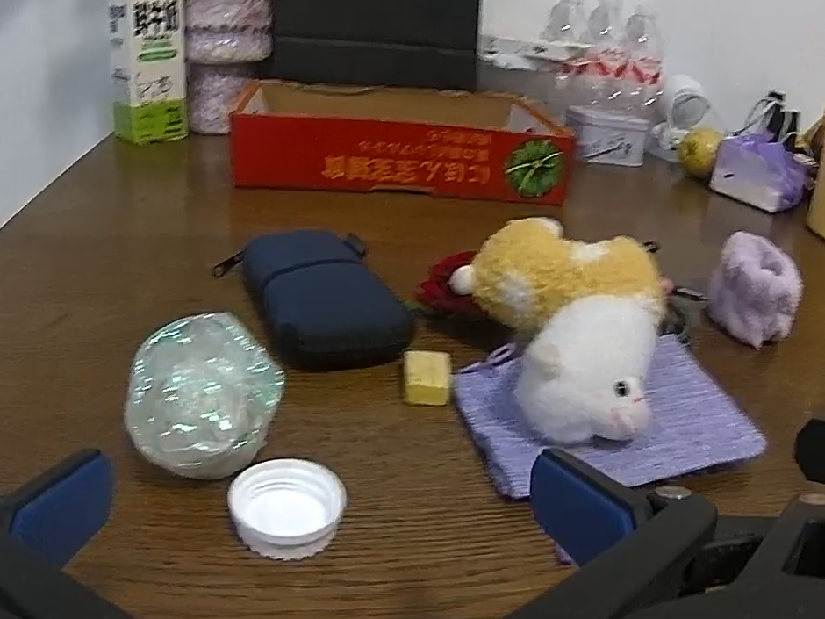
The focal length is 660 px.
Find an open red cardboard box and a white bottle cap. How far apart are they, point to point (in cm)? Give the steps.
Open red cardboard box: at (401, 152), depth ≈ 59.0 cm
White bottle cap: at (287, 507), depth ≈ 22.8 cm
Difference across the image ≈ 22.3 cm
Depth difference = 59.0 − 22.8 = 36.2 cm
Total distance = √(difference across the image² + depth difference²) = √(22.3² + 36.2²) = 42.5 cm
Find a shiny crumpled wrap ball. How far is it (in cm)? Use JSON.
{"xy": [197, 398], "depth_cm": 23.2}
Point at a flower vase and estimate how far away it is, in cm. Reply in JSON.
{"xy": [224, 38], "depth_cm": 75.0}
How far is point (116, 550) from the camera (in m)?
0.222
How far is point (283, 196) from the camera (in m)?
0.590
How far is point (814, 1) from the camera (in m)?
0.807
